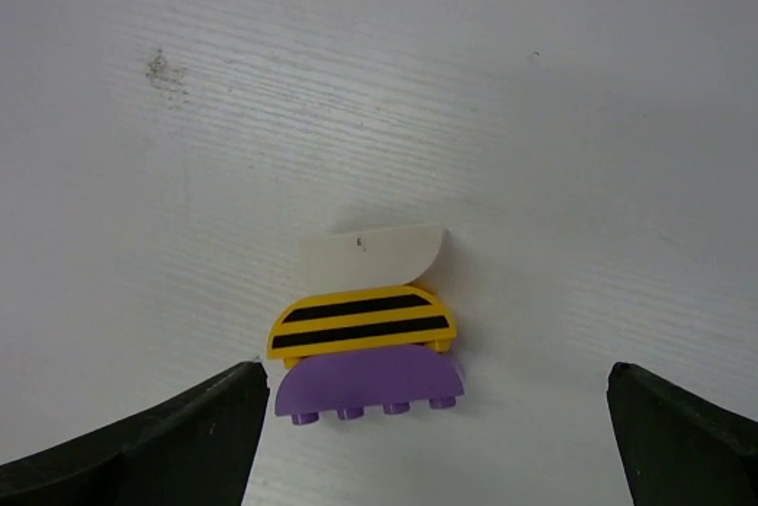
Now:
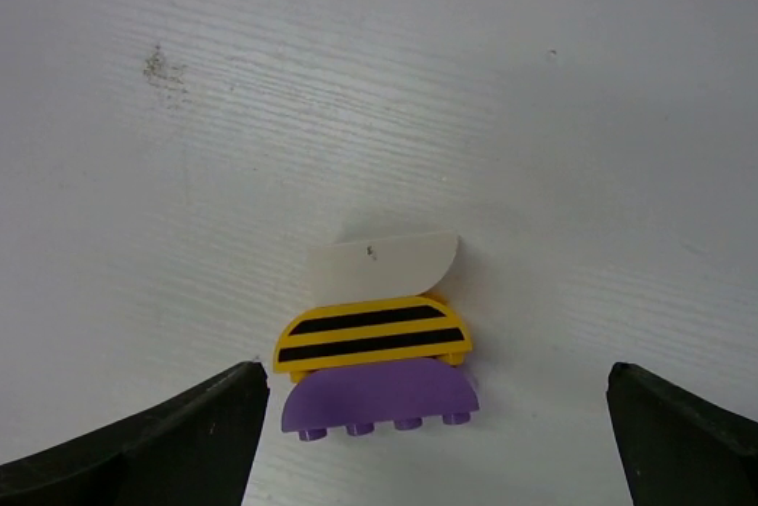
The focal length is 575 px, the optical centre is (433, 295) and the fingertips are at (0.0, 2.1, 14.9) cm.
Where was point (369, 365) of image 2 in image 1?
[359, 351]
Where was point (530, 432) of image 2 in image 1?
[515, 418]
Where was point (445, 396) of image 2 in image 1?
[431, 381]
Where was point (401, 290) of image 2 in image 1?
[389, 279]
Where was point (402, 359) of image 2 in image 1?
[390, 346]
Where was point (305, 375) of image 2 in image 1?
[298, 361]
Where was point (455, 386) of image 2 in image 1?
[441, 371]
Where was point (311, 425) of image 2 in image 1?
[303, 409]
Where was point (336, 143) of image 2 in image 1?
[329, 141]
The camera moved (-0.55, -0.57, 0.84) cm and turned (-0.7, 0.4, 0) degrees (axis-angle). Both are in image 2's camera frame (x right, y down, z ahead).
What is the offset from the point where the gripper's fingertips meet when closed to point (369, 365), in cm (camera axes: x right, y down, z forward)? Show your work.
Same point in image 1: (359, 351)
Lens distortion: small
With the camera's turn undone = (359, 351) rotated by (0.7, -0.4, 0) degrees = (355, 344)
Parallax in y = 344 − 365 = -21 px
Pixels from centre = 344 − 295 = 49 px
Depth = (focal length × move down − pixels from centre × move ahead) / parallax = (575 × (-0.57) − 49 × 0.84) / (-21) = (-327.75 − 41.16) / (-21) = -368.91 / (-21) = 17.6 cm
Right of the camera = (x − centre x) × depth / focal length = (369 − 433) × 17.6 / 575 = -2.0 cm
Down from the camera = (y − centre y) × depth / focal length = (365 − 295) × 17.6 / 575 = 2.1 cm
From the fingertips = (right, down, depth) − fingertips = (-2.0, 2.1, 17.6) − (0.0, 2.1, 14.9) = (-2.0, 0.0, 2.7) cm
Between the fingers? no
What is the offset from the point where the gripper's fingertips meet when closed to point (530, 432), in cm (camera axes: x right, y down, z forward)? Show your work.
Same point in image 1: (515, 418)
Lens distortion: small
With the camera's turn undone = (515, 418) rotated by (0.7, -0.4, 0) degrees = (511, 411)
Parallax in y = 411 − 432 = -21 px
Pixels from centre = 411 − 295 = 116 px
Depth = (focal length × move down − pixels from centre × move ahead) / parallax = (575 × (-0.57) − 116 × 0.84) / (-21) = (-327.75 − 97.44) / (-21) = -425.19 / (-21) = 20.2 cm
Right of the camera = (x − centre x) × depth / focal length = (530 − 433) × 20.2 / 575 = 3.4 cm
Down from the camera = (y − centre y) × depth / focal length = (432 − 295) × 20.2 / 575 = 4.8 cm
From the fingertips = (right, down, depth) − fingertips = (3.4, 4.8, 20.2) − (0.0, 2.1, 14.9) = (3.4, 2.7, 5.3) cm
Between the fingers? no
